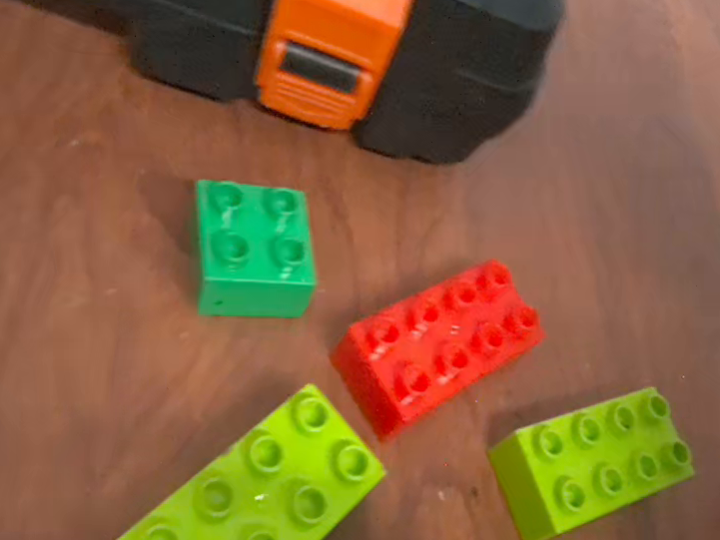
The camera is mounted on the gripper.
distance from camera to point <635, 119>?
331 mm
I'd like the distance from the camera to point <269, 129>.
251 mm
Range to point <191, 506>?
158 mm
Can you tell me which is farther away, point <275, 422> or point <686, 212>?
point <686, 212>
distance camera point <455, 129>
242 mm
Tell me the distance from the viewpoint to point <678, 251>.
295 mm
